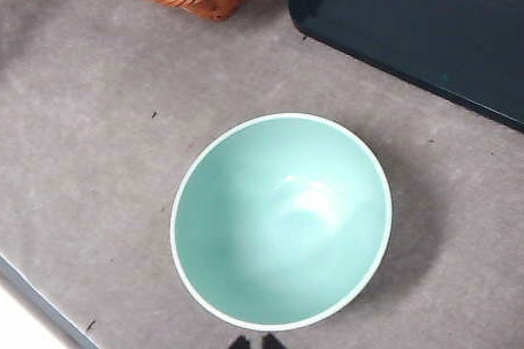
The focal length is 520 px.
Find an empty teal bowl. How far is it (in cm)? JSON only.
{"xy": [279, 217], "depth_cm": 33.0}
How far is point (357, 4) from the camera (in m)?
0.357
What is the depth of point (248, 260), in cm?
32.4
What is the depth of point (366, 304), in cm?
30.1
